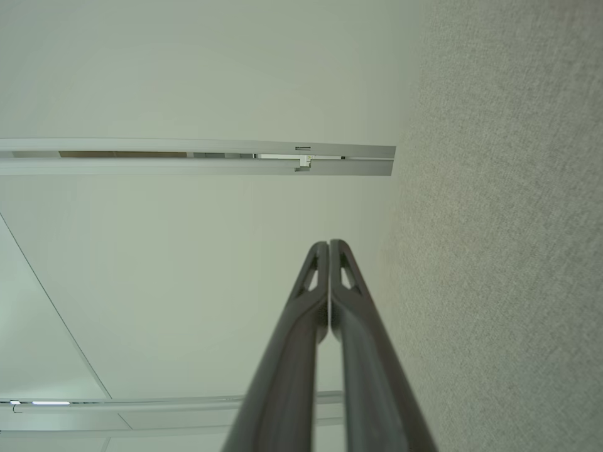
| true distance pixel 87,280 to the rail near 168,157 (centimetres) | 47.2 |
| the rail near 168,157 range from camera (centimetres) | 73.6 |
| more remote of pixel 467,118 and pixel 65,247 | pixel 65,247 |
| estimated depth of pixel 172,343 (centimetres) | 107.2 |
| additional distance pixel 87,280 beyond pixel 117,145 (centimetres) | 19.9 |
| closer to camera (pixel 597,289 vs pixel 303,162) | pixel 597,289 |
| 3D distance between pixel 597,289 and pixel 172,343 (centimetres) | 116.4 |
